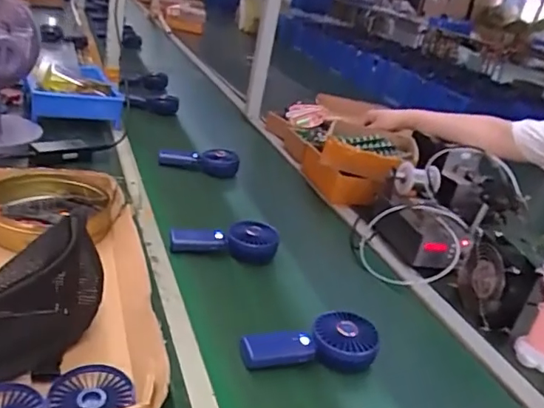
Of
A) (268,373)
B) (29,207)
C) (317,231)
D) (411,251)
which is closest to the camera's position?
(268,373)

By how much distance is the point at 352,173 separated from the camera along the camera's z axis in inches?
45.39

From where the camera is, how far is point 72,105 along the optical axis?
1178 mm

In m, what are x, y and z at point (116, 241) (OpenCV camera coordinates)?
(-0.241, 0.058, 0.819)

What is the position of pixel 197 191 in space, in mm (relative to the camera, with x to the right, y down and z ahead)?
(-163, -27, 1174)

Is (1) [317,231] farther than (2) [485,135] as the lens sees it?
No

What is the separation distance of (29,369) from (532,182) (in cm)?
113.4

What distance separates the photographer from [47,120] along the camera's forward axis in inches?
46.61

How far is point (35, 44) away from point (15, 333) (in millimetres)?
765

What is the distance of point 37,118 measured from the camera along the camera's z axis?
3.815 ft

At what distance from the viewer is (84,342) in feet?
2.020

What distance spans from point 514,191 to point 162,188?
27.48 inches

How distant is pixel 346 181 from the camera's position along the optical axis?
1168mm

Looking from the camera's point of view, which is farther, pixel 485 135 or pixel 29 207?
pixel 485 135

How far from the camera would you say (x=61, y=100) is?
1.164 m

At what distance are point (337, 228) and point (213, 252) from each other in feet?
1.047

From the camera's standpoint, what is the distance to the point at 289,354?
26.72 inches

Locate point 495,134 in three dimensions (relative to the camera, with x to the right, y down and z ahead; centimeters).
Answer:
(51.5, -16.1, 127.6)

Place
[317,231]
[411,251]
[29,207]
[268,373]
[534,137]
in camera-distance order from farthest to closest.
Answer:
[534,137] → [317,231] → [411,251] → [29,207] → [268,373]

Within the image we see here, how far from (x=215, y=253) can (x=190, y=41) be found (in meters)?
1.949

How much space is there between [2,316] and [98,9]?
1.996 m

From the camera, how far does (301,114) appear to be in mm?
1495
